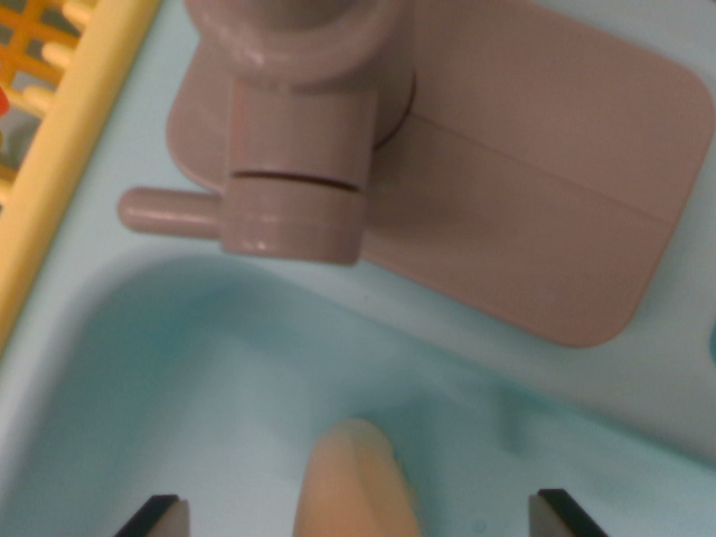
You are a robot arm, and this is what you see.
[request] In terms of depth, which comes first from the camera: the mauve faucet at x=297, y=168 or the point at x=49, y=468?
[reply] the mauve faucet at x=297, y=168
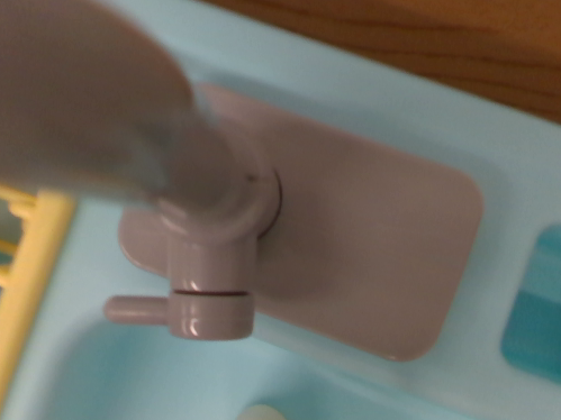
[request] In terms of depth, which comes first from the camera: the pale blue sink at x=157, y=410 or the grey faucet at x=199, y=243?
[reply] the grey faucet
